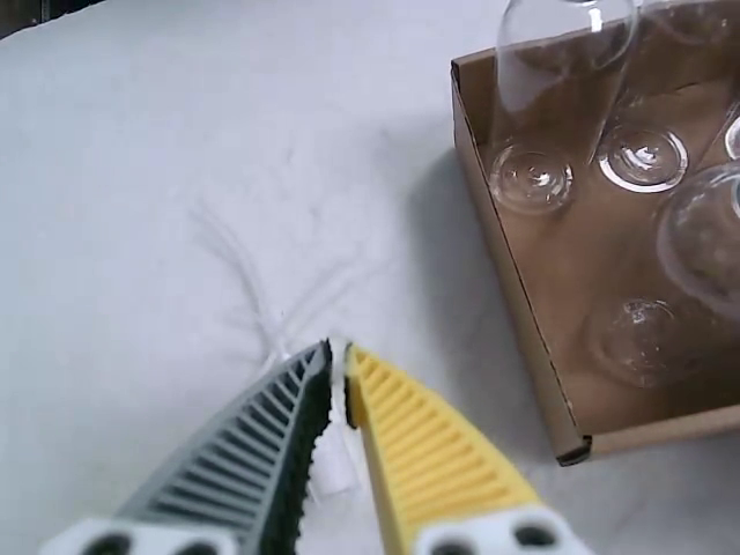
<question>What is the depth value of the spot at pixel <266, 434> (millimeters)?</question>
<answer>Approximately 101 mm.</answer>
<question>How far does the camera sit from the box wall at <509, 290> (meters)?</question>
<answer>It's roughly 0.207 m from the lens.</answer>
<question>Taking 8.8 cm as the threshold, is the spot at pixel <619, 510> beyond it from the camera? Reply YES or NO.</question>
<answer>YES</answer>
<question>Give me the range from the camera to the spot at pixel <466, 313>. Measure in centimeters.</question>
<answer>Looks like 22.6 cm.</answer>
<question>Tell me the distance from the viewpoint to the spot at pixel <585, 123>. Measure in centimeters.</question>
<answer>Approximately 23.6 cm.</answer>
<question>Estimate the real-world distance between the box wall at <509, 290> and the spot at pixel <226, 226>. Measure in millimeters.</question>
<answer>I'd say 146 mm.</answer>
